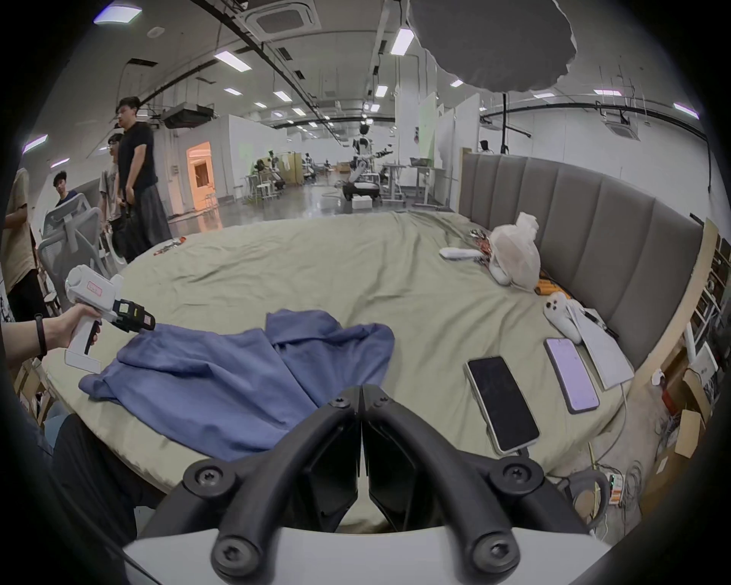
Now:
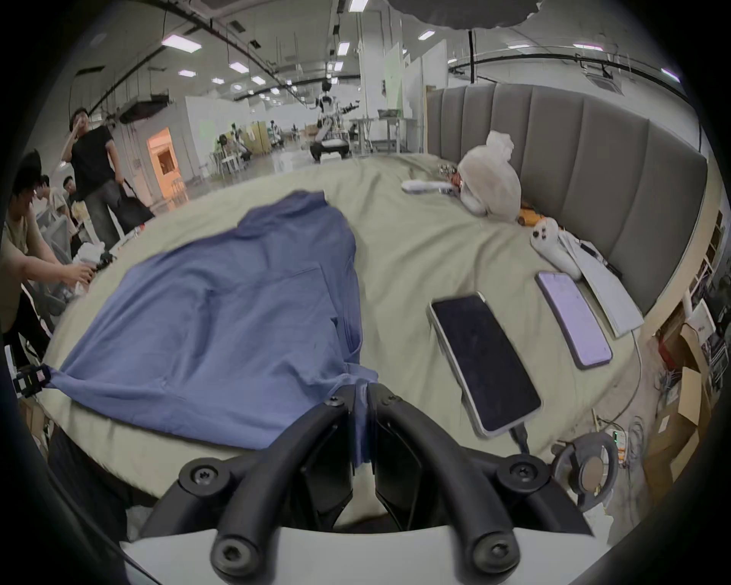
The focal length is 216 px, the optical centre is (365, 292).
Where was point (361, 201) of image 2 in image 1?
[407, 265]
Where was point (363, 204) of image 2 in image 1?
[409, 268]
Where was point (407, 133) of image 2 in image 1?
[436, 183]
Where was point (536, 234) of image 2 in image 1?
[548, 305]
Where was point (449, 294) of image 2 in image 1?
[479, 355]
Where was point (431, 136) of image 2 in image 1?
[463, 198]
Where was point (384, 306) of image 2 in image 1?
[433, 362]
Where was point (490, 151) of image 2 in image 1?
[518, 231]
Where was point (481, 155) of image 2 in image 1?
[510, 234]
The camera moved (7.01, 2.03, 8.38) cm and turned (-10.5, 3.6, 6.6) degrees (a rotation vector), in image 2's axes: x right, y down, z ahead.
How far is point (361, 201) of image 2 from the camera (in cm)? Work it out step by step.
Same point in image 1: (407, 265)
Lens distortion: small
Corrected for the turn = (407, 265) rotated by (10.5, -3.6, -6.6) degrees = (389, 220)
Disparity in x = 389 - 361 = 28 px
Pixels from centre = 389 - 365 = 24 px
Depth = (focal length × move right - pixels from centre × move ahead) / disparity = (216 × 7.01 - 24 × 8.38) / 28 = (1514.16 - 201.12) / 28 = 1313.04 / 28 = 46.9 cm
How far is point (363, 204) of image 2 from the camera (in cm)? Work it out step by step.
Same point in image 1: (409, 268)
Lens distortion: small
Corrected for the turn = (409, 268) rotated by (10.5, -3.6, -6.6) degrees = (391, 223)
Disparity in x = 391 - 363 = 28 px
Pixels from centre = 391 - 365 = 26 px
Depth = (focal length × move right - pixels from centre × move ahead) / disparity = (216 × 7.01 - 26 × 8.38) / 28 = (1514.16 - 217.88) / 28 = 1296.28 / 28 = 46.3 cm
